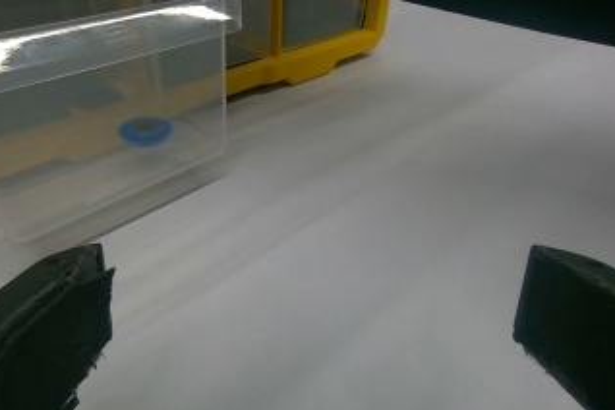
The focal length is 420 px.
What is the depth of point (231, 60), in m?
0.324
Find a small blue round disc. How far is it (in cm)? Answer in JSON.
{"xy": [146, 128], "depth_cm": 19.7}
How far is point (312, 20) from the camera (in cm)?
36.1
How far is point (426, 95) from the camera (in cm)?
35.7
